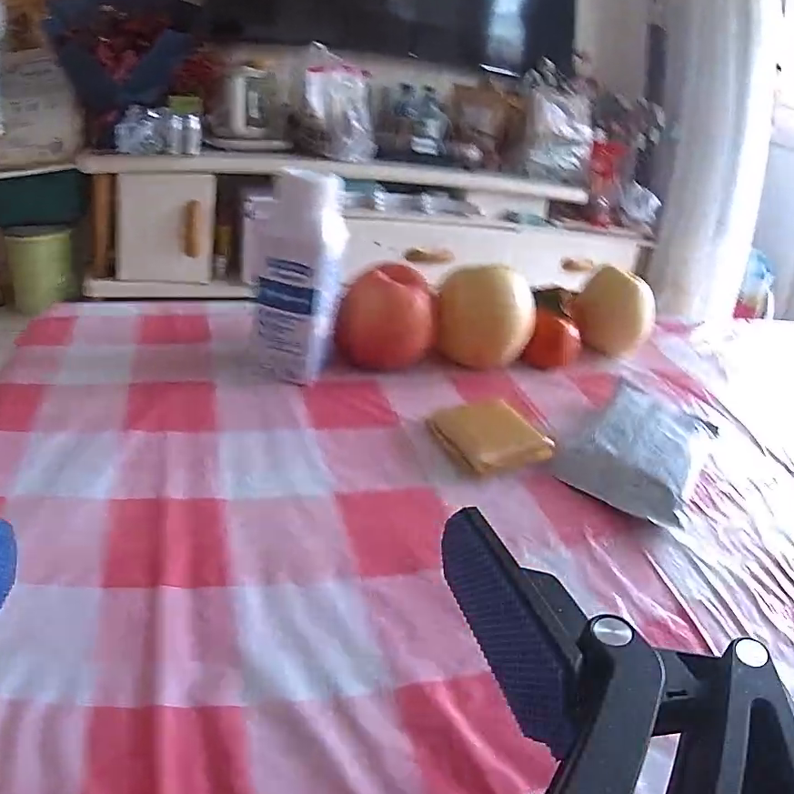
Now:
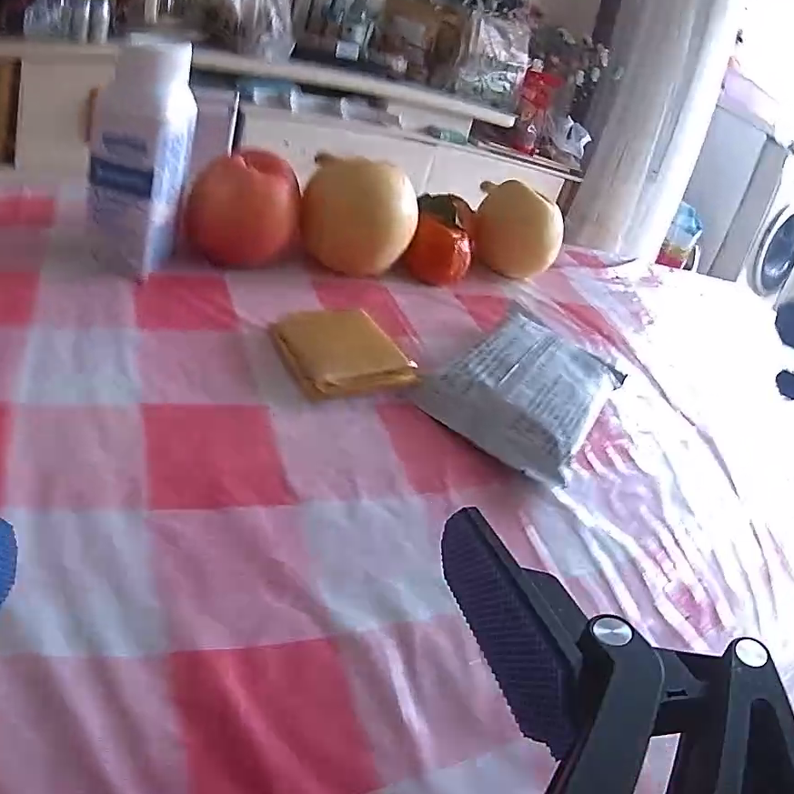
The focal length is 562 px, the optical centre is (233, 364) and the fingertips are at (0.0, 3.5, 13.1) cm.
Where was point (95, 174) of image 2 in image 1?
[263, 294]
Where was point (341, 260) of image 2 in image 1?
[472, 356]
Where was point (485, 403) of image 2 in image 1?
[611, 467]
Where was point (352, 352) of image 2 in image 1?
[498, 436]
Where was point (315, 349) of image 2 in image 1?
[467, 436]
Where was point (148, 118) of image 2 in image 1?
[308, 242]
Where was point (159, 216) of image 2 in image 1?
[320, 330]
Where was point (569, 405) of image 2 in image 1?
[678, 460]
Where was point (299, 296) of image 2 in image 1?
[443, 391]
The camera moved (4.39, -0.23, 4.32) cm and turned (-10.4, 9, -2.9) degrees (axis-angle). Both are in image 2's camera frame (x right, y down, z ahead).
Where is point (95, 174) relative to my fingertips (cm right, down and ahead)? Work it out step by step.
Same point in image 1: (263, 294)
Lens distortion: too large to triangulate
Estimated depth: about 28.7 cm
Right of the camera: about -7.5 cm
Down from the camera: about -10.4 cm
Offset = (right, down, depth) - fingertips = (-7.5, -10.4, 28.7) - (0.0, 3.5, 13.1) = (-7.5, -13.9, 15.6) cm
Between the fingers? no
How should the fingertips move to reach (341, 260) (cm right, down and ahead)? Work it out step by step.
Same point in image 1: (472, 356)
Lens distortion: too large to triangulate
Estimated depth: about 34.8 cm
Right of the camera: about 6.9 cm
Down from the camera: about -6.6 cm
Offset = (right, down, depth) - fingertips = (6.9, -6.6, 34.8) - (0.0, 3.5, 13.1) = (6.9, -10.1, 21.7) cm
Between the fingers? no
